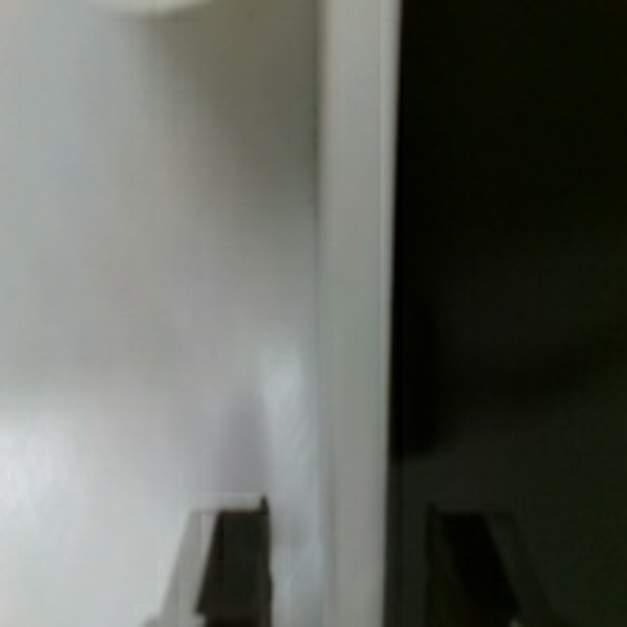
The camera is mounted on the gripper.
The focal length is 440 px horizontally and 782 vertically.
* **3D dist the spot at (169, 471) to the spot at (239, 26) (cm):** 5.1
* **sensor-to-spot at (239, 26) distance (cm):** 7.1
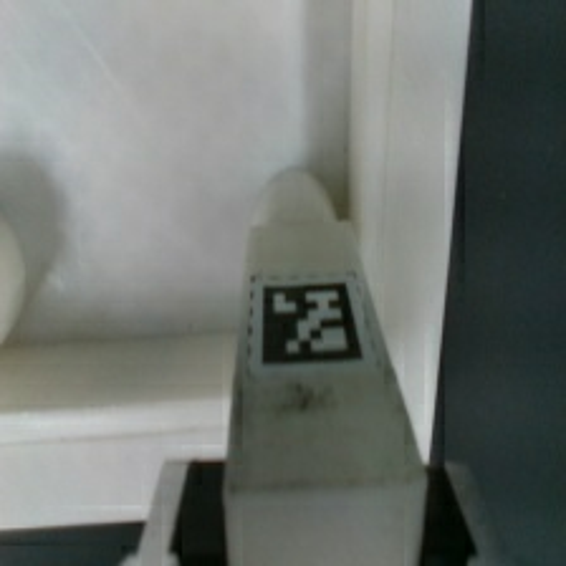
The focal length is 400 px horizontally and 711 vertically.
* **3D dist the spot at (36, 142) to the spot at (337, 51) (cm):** 10.2
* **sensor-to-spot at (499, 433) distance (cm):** 17.6
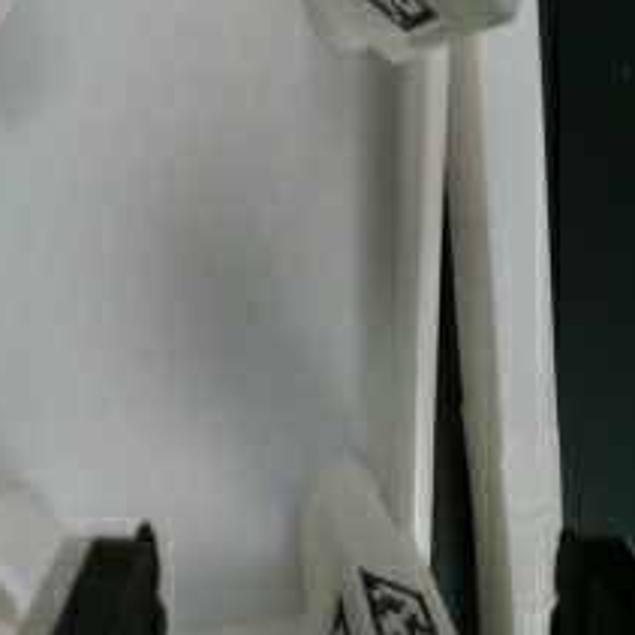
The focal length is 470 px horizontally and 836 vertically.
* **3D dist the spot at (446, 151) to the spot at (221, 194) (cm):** 7.9
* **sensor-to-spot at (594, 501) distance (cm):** 20.5
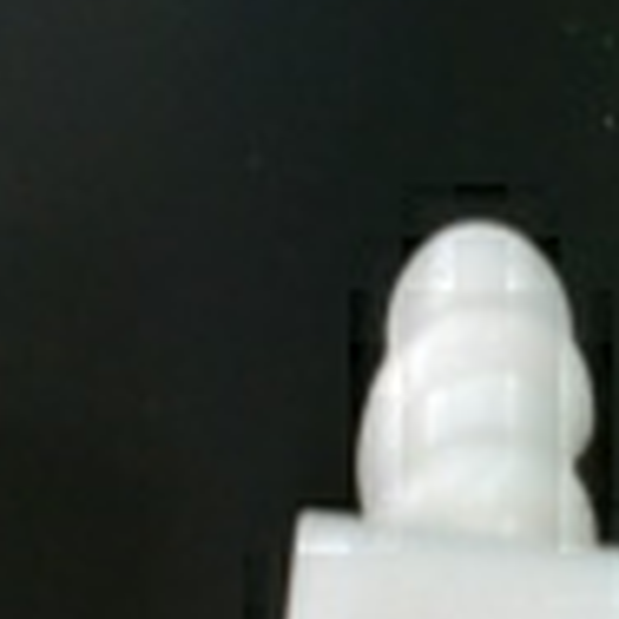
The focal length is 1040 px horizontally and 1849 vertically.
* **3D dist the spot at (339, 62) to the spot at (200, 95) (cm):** 2.0
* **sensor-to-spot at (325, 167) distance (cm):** 14.6
